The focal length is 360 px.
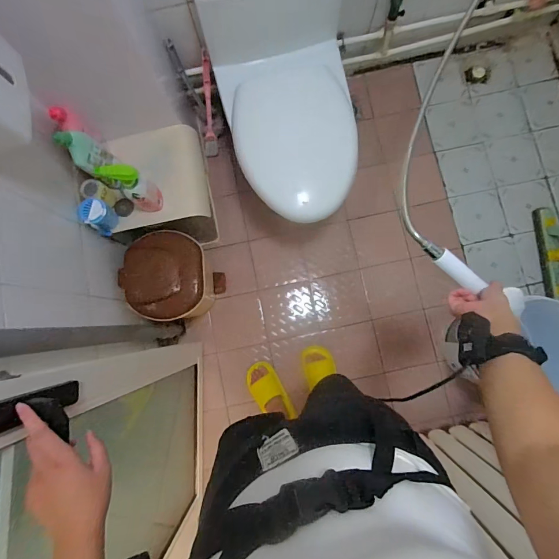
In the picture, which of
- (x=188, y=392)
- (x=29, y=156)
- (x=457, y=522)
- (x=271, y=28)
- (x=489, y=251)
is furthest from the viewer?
(x=489, y=251)

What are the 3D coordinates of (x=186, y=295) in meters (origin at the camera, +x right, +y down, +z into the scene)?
(-0.276, 0.047, 1.076)

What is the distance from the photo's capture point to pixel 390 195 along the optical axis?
4.654 ft

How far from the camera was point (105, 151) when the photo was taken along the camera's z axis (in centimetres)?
99.9

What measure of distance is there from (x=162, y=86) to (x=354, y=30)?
27.83 inches

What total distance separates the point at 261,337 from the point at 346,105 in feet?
2.749

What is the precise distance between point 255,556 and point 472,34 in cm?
171.5

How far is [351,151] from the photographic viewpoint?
1.031 metres

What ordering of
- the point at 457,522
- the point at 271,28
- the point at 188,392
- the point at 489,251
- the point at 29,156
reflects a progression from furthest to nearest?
1. the point at 489,251
2. the point at 188,392
3. the point at 271,28
4. the point at 29,156
5. the point at 457,522

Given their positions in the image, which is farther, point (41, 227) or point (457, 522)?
point (41, 227)

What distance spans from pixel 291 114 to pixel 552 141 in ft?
3.496

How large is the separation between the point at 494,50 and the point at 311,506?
1.692 meters

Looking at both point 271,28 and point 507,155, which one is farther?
point 507,155

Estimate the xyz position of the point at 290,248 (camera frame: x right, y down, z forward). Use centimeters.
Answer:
(4.4, -12.0, 140.0)

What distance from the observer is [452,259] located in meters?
0.589

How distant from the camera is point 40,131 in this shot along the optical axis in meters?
0.863

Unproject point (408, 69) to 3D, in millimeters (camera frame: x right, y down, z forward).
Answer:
(514, -837, 1439)

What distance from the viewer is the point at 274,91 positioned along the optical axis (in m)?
1.038

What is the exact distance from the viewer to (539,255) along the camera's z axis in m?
1.345

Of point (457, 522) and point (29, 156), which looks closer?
point (457, 522)

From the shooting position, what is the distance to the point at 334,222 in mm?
1399

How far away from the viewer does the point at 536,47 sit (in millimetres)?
1342

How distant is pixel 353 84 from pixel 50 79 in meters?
1.068
